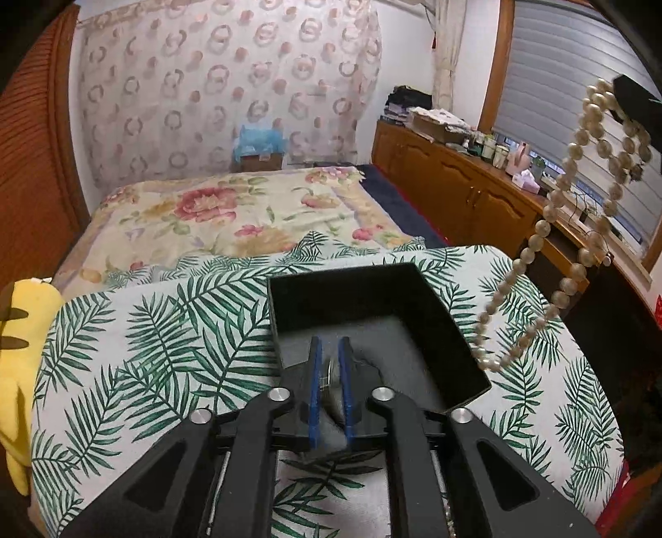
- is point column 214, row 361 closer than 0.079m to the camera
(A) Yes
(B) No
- B
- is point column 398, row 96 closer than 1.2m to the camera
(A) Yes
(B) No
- B
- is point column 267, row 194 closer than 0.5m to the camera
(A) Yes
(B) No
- B
